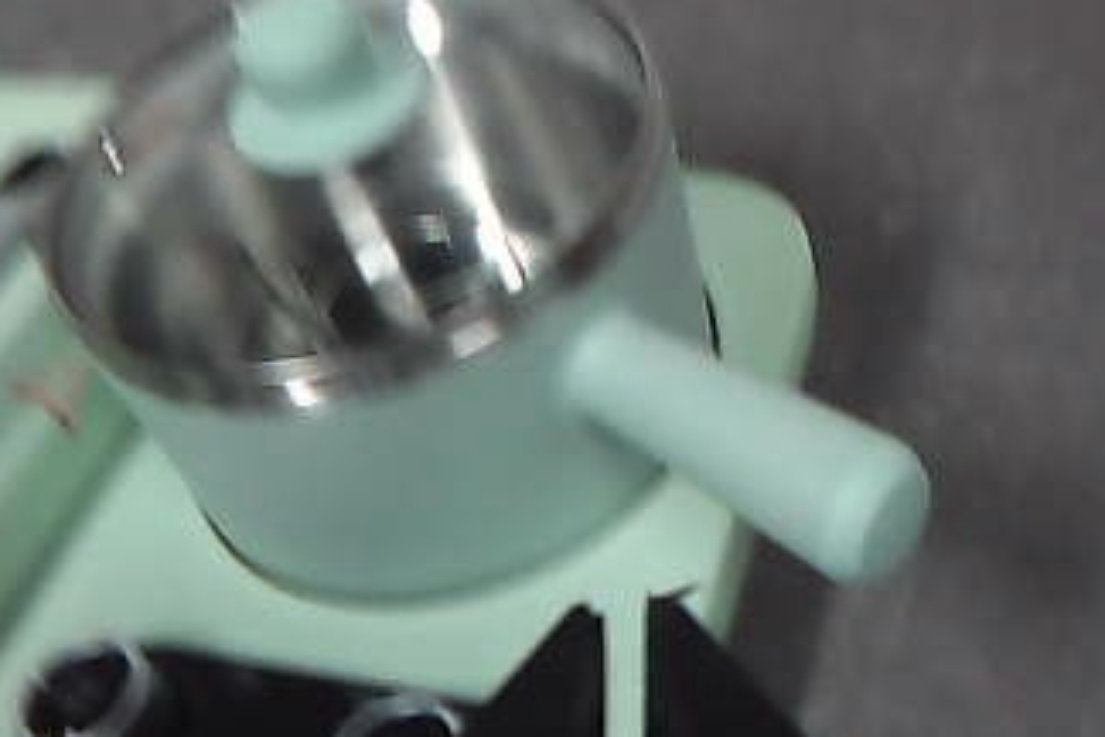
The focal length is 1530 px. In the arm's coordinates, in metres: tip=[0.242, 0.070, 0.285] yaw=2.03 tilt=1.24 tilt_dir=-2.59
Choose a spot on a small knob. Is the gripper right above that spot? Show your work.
Small knob: at (312, 63)
Where the gripper would land: below the image
Error right in the image ≈ -0.090 m
Error up in the image ≈ 0.225 m
Image right, in the arm's axes = (cos(yaw), sin(yaw)) = (cos(2.03), sin(2.03)) = (-0.443, 0.896)
Image up, in the arm's axes = (-sin(yaw), cos(yaw)) = (-0.896, -0.443)
Move = error right * image right + error up * image up = -0.090 * (-0.443, 0.896) + 0.225 * (-0.896, -0.443) = (-0.162, -0.180) m
New position = tip + move = (0.242, 0.070) + (-0.162, -0.180) = (0.080, -0.110) m
Distance to move = sqrt((-0.162)^2 + (-0.180)^2) = 0.242 m
Lined up (within 0.02 m)? 0.242 >= 0.02, so no
